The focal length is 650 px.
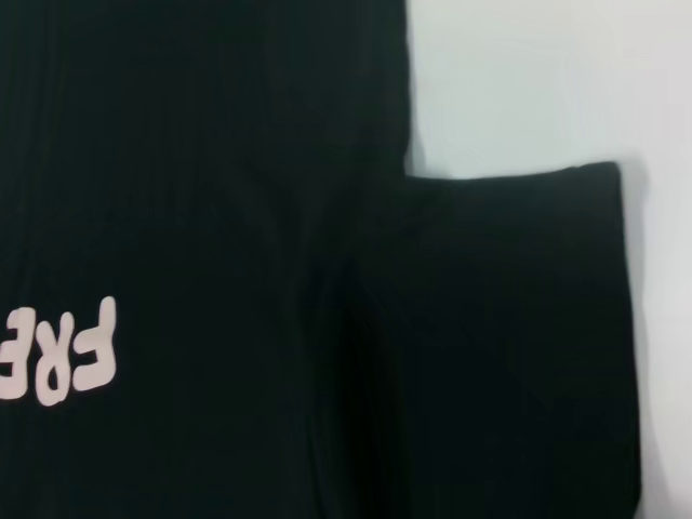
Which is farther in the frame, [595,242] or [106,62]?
[106,62]

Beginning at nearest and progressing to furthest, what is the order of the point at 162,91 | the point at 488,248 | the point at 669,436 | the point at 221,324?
the point at 669,436 < the point at 488,248 < the point at 221,324 < the point at 162,91

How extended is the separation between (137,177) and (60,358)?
0.362 feet

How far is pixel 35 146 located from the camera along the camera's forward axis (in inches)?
17.34

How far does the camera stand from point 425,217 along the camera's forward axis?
0.25 meters

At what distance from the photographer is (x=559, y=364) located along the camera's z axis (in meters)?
0.21

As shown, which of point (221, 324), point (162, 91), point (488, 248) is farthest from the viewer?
point (162, 91)

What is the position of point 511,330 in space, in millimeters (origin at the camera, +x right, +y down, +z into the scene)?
(55, 24, 224)

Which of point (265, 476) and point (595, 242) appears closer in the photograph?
point (595, 242)

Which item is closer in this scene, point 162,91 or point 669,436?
point 669,436

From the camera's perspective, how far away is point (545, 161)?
0.23 metres

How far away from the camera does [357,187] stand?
27.6cm

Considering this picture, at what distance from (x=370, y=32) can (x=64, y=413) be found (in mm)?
254

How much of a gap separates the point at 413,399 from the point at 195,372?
117mm

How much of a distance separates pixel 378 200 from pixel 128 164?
17.8 cm

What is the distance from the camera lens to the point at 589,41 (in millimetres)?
232

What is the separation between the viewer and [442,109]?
0.857 ft

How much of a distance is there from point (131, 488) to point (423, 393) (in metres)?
0.16

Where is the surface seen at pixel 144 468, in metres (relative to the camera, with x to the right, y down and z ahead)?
(-0.098, 0.098, 0.313)

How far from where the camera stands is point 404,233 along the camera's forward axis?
0.26 m

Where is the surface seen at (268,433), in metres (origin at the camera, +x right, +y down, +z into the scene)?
(-0.035, 0.072, 0.274)

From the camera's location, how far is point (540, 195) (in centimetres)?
23.0

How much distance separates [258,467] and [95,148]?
0.23 m
